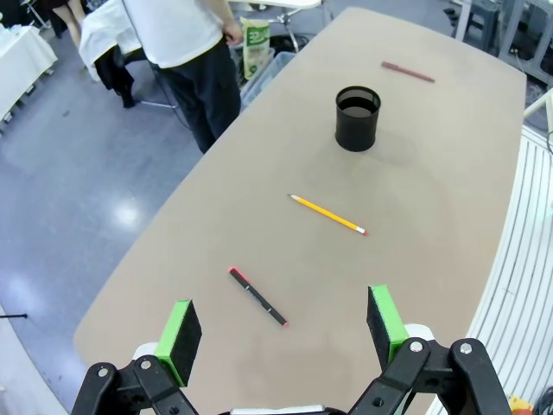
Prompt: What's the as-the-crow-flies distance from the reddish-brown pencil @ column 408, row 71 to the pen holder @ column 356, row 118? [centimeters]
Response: ~31.2 cm

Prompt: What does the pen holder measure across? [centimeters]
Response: ~7.4 cm

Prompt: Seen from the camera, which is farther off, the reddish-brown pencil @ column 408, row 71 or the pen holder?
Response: The reddish-brown pencil

